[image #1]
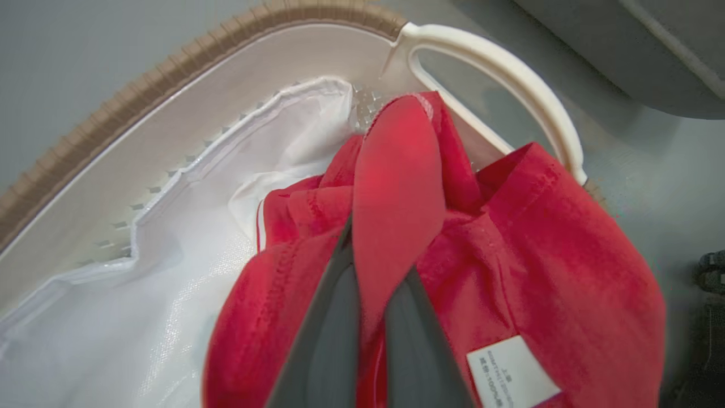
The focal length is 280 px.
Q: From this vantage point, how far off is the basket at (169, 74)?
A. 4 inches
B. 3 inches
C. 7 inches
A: A. 4 inches
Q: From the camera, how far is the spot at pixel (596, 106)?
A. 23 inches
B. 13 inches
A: B. 13 inches
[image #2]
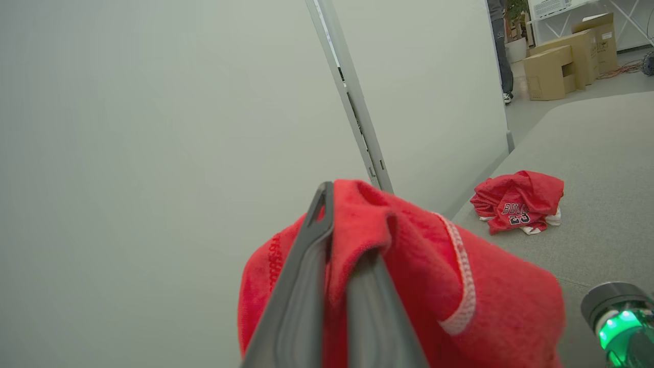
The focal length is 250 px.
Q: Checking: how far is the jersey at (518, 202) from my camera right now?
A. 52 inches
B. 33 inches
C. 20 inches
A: C. 20 inches
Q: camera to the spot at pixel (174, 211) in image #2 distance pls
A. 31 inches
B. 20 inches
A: B. 20 inches
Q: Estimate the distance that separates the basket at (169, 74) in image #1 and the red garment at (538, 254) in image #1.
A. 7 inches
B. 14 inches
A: A. 7 inches
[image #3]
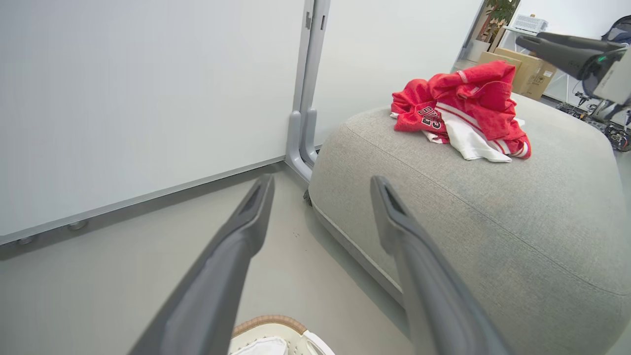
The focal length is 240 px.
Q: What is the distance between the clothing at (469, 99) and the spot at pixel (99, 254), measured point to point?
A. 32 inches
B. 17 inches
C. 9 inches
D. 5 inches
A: A. 32 inches
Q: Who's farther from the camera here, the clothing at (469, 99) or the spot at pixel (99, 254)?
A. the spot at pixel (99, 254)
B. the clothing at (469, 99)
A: A. the spot at pixel (99, 254)
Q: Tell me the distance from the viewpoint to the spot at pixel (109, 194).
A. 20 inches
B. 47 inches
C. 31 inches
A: A. 20 inches
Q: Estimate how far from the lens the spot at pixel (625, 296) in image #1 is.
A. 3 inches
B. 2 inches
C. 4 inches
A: C. 4 inches
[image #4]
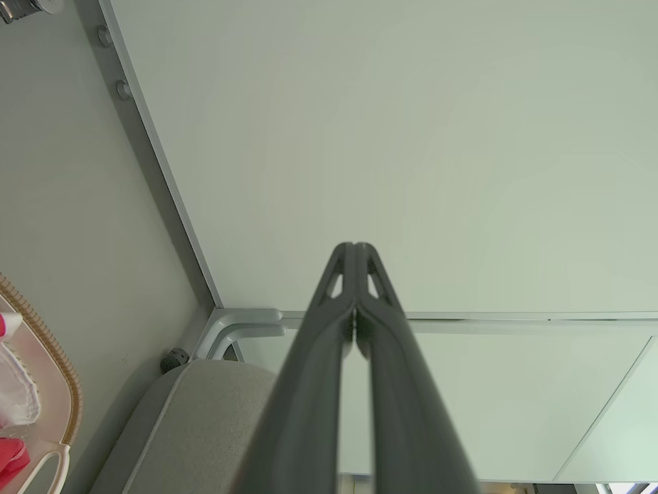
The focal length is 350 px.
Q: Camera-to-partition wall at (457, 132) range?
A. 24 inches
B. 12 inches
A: A. 24 inches
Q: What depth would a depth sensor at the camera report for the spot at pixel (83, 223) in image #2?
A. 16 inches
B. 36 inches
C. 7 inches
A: A. 16 inches
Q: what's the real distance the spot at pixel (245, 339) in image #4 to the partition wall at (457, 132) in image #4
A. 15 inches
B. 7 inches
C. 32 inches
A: C. 32 inches
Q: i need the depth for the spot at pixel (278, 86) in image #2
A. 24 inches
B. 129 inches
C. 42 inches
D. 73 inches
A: A. 24 inches
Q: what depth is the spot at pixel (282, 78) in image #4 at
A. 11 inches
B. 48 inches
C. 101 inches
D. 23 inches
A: D. 23 inches
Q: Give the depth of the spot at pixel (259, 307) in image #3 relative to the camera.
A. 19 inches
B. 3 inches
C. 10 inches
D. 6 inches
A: A. 19 inches
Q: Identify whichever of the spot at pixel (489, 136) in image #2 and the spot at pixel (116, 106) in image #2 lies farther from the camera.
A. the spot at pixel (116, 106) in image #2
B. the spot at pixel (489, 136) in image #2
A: B. the spot at pixel (489, 136) in image #2
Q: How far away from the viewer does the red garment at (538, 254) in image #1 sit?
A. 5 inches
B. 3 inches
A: A. 5 inches
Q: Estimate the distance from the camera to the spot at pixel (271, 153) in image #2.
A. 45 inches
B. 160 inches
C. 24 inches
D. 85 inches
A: C. 24 inches
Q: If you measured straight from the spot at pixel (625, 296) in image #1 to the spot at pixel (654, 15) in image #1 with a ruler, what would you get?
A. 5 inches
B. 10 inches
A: B. 10 inches
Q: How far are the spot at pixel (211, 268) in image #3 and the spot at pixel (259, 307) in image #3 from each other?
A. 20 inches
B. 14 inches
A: A. 20 inches
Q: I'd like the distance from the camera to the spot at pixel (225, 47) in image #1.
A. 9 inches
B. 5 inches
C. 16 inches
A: B. 5 inches
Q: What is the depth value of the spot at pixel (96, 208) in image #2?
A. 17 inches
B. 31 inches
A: A. 17 inches
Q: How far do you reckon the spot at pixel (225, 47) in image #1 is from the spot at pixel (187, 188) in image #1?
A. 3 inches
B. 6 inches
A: A. 3 inches
